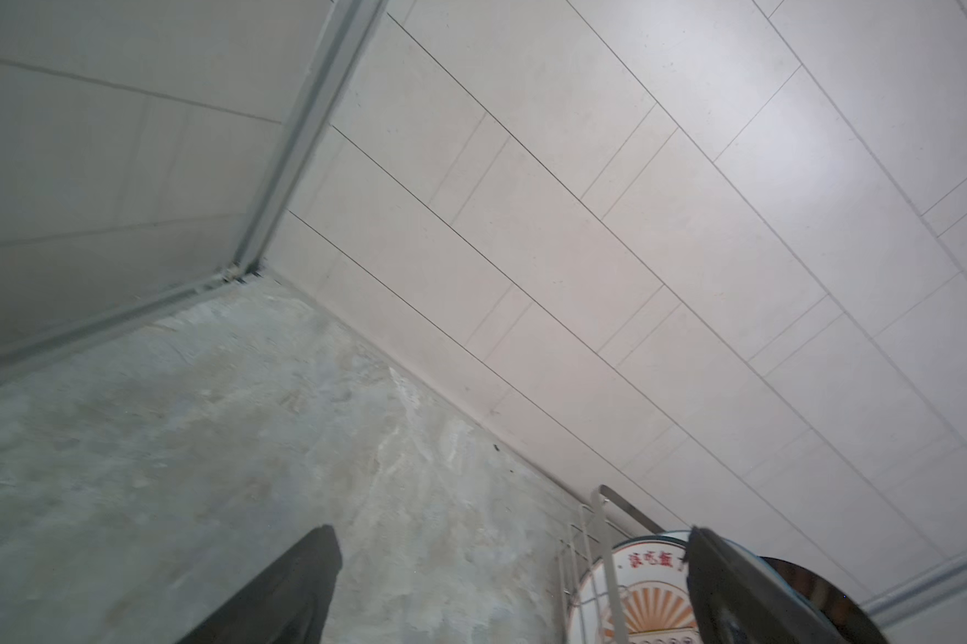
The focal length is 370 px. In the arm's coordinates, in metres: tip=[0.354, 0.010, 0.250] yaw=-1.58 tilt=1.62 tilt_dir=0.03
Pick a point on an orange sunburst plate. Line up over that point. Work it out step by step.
Orange sunburst plate: pixel (645, 589)
Going straight down, the gripper lands: below the image
Offset right in the image ~ 0.298 m
Offset up in the image ~ 0.191 m
Image right, in the arm's axes = (cos(yaw), sin(yaw)) = (cos(-1.58), sin(-1.58)) = (-0.009, -1.000)
Image up, in the arm's axes = (-sin(yaw), cos(yaw)) = (1.000, -0.009)
Move = offset right * image right + offset up * image up = 0.298 * (-0.009, -1.000) + 0.191 * (1.000, -0.009) = (0.188, -0.300) m
New position = tip + move = (0.354, 0.010) + (0.188, -0.300) = (0.542, -0.290) m
Distance to move = sqrt(0.188**2 + (-0.300)**2) = 0.354 m
Already lined up (within 0.02 m)? 0.354 >= 0.02, so no
